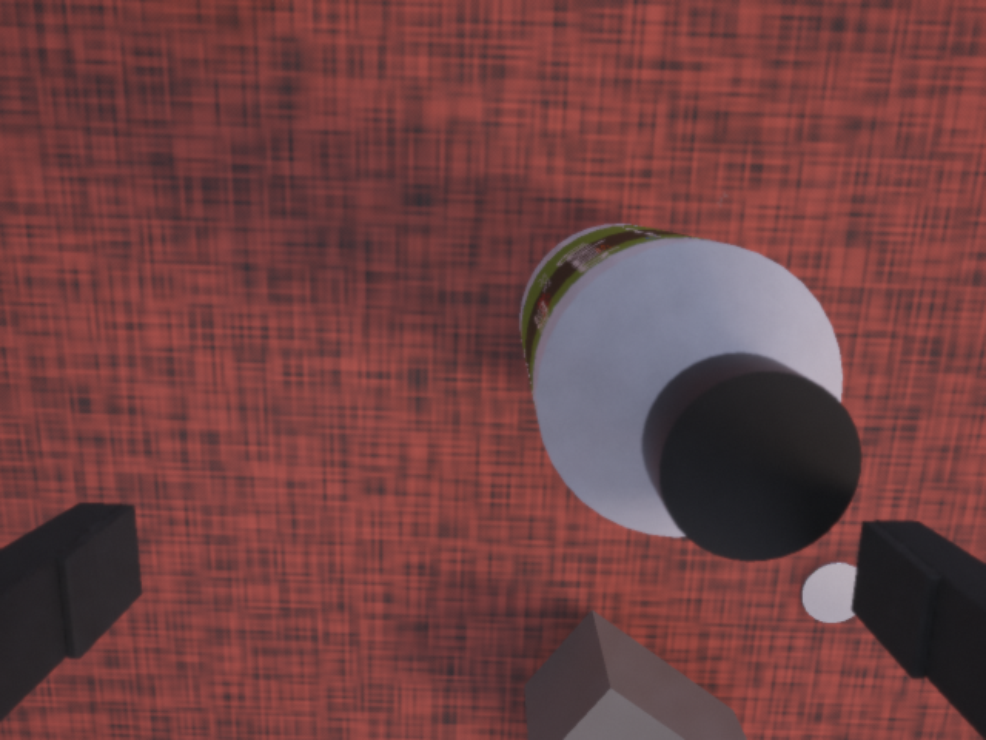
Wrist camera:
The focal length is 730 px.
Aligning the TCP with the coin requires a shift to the right.
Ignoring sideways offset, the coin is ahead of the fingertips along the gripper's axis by 5.5 in.
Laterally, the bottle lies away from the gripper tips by 1.1 in to the right.
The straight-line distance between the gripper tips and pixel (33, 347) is 8.0 in.
